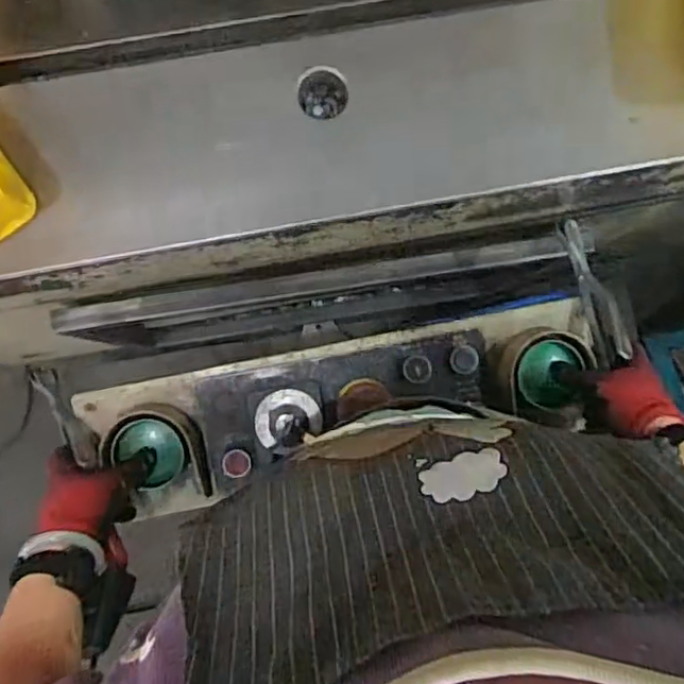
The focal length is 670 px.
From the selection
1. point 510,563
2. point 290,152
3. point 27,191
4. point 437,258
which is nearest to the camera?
point 510,563

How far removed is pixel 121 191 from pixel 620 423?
1.639 feet

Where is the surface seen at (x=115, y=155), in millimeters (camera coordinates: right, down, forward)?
(-198, -163, 582)

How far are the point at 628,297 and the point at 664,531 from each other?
1267 millimetres

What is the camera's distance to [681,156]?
2.041 ft

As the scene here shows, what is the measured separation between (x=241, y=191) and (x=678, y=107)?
1.346 ft

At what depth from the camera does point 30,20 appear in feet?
1.927

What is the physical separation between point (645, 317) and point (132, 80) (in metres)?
1.407

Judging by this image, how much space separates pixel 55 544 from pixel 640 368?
55.6cm

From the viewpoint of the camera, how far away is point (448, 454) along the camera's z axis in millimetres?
354

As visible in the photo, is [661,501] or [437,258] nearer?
[661,501]

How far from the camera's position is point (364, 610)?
0.933ft

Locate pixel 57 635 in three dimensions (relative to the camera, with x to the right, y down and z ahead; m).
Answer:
(-0.209, 0.216, 0.489)

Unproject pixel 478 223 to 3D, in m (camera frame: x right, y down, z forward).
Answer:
(0.142, -0.123, 0.692)

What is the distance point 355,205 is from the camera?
25.40 inches

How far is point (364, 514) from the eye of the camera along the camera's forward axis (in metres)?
0.333

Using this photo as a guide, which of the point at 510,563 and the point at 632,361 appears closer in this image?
the point at 510,563

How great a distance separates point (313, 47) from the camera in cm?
61.0

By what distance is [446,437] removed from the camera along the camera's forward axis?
0.367m

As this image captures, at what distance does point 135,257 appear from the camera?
1.937ft

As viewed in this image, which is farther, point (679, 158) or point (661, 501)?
point (679, 158)

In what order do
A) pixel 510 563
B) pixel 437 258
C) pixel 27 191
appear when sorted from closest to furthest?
pixel 510 563 → pixel 27 191 → pixel 437 258

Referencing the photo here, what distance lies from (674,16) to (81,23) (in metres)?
0.534
